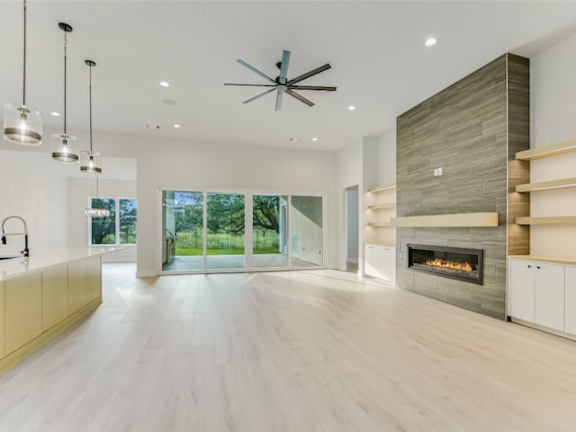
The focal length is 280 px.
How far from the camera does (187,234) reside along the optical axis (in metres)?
7.55

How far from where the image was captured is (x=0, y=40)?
346 centimetres

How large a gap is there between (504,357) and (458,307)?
177 cm

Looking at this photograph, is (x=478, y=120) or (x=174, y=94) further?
(x=174, y=94)

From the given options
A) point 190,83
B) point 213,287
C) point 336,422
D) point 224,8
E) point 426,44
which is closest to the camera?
point 336,422

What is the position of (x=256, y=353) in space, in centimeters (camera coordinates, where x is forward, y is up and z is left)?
(277, -136, 30)

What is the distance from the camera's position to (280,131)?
663cm

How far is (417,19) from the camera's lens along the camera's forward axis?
9.93ft

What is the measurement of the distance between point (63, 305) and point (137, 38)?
132 inches

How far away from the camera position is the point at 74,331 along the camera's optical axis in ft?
11.3

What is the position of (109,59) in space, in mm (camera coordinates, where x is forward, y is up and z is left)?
(3811, 2106, 2382)

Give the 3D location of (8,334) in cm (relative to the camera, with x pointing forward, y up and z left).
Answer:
(256, -106, 249)

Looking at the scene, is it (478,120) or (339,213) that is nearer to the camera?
(478,120)

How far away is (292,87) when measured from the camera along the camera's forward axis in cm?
383

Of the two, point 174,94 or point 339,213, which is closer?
point 174,94

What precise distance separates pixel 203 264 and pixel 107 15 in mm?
5681

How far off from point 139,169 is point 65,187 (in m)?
5.02

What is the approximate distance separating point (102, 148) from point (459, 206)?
25.4 ft

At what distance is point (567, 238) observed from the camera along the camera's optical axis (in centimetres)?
330

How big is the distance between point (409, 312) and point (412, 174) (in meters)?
2.68

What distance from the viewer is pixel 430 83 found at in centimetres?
443

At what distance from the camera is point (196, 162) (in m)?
7.45

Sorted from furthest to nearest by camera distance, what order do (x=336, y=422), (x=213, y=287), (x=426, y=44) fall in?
(x=213, y=287), (x=426, y=44), (x=336, y=422)
